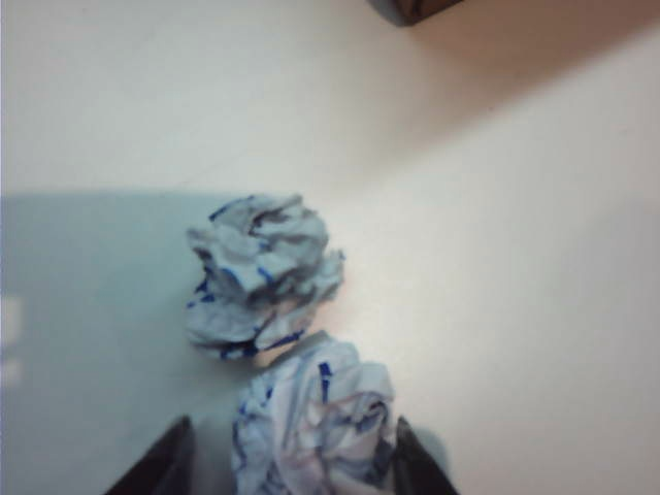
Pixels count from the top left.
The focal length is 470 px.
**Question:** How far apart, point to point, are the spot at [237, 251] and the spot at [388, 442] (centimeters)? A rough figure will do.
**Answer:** 5 cm

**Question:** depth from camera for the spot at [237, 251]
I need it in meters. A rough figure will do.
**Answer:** 0.10 m

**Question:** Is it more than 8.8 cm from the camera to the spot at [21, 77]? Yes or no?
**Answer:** yes

